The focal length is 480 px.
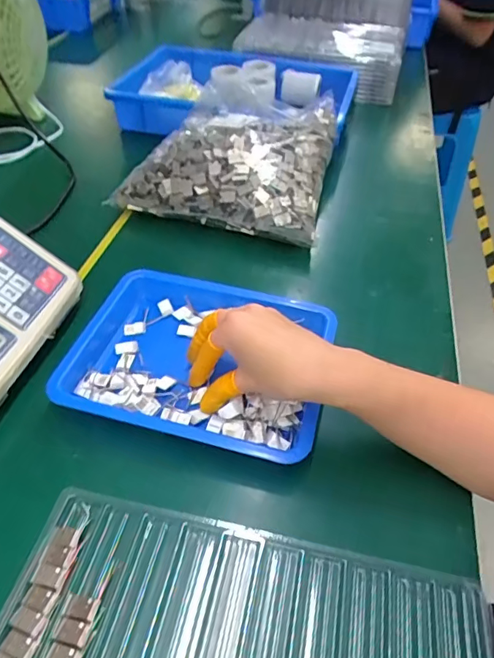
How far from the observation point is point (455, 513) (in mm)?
350

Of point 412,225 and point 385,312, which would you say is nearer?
point 385,312

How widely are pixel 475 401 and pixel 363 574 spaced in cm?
14.3

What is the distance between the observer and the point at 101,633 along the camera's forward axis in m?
0.286

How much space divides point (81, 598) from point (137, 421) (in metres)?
0.120

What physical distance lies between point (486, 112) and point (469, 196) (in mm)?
414

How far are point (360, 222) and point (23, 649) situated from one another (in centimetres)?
54.3

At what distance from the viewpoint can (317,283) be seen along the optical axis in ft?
1.762

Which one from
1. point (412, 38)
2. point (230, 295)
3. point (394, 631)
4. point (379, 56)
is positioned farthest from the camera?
point (412, 38)

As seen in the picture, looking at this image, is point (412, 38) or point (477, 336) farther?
point (477, 336)

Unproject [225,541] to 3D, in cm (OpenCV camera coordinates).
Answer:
(-1.4, 14.4, 32.6)

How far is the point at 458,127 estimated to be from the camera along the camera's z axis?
1.616 m

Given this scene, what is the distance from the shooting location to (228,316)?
352 millimetres

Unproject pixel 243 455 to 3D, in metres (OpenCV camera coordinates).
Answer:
(-0.002, 0.093, 0.353)

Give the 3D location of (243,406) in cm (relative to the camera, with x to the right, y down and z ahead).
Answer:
(-0.3, 6.4, 39.6)

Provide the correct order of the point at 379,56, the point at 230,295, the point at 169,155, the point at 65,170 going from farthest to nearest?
the point at 379,56, the point at 65,170, the point at 169,155, the point at 230,295

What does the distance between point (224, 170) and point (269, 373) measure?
0.300 metres

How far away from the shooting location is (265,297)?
1.533 ft

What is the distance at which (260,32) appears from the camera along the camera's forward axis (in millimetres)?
870

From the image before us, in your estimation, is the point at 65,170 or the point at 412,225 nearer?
the point at 412,225

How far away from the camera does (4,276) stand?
1.380ft

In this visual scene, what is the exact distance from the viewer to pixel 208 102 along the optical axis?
662 millimetres

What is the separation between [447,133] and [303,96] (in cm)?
96.9
